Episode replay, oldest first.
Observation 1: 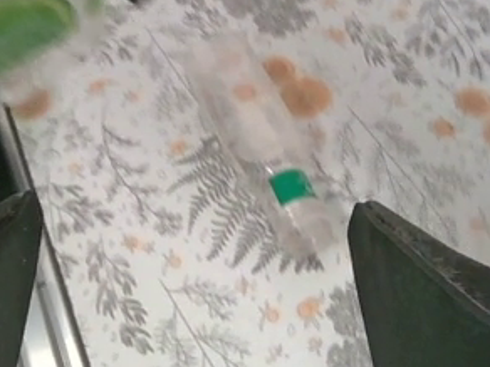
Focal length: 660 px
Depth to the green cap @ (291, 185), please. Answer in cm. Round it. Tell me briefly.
The depth is 49 cm.

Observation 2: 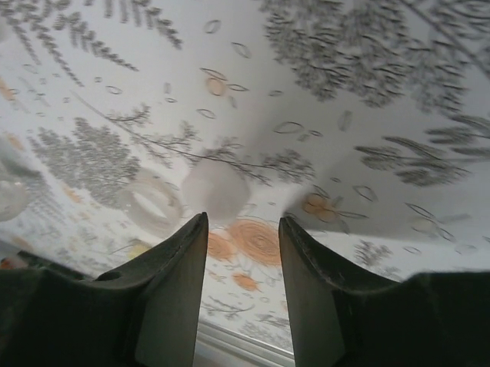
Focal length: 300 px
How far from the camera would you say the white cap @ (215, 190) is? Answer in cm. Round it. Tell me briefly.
Estimated at 16 cm.

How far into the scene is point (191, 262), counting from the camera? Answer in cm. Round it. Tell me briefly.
Roughly 10 cm.

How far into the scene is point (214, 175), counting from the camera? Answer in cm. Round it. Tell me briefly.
Approximately 15 cm.

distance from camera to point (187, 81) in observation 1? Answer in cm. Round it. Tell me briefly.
I'd estimate 63 cm.

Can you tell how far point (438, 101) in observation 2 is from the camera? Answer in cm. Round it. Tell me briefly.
Roughly 8 cm from the viewpoint.

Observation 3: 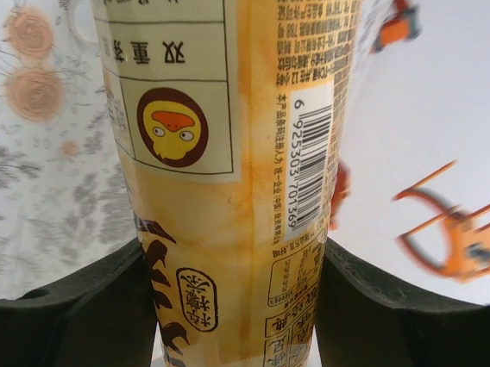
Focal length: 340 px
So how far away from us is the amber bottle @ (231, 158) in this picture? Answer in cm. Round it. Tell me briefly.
Around 7 cm.

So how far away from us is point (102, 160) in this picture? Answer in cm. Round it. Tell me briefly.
The camera is 32 cm from point (102, 160).

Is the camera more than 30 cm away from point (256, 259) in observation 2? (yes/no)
No.

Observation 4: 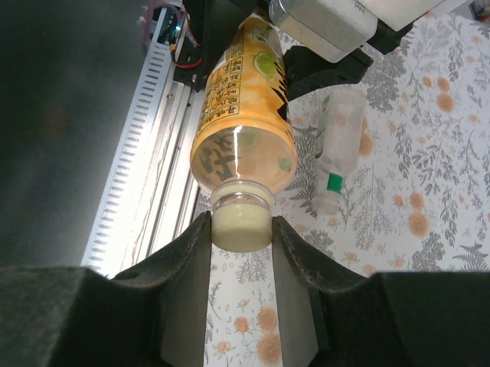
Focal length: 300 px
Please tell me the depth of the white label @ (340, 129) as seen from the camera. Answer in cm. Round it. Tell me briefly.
Roughly 49 cm from the viewpoint.

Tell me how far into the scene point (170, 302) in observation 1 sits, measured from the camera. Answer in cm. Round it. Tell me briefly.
It's 52 cm away.

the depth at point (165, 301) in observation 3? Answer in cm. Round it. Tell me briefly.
Somewhere near 10 cm.

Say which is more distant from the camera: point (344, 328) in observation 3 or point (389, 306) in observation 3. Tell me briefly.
Point (344, 328) in observation 3 is farther.

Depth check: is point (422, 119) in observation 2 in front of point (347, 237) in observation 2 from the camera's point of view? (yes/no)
Yes.

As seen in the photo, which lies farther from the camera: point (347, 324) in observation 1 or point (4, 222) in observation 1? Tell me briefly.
Looks like point (347, 324) in observation 1.

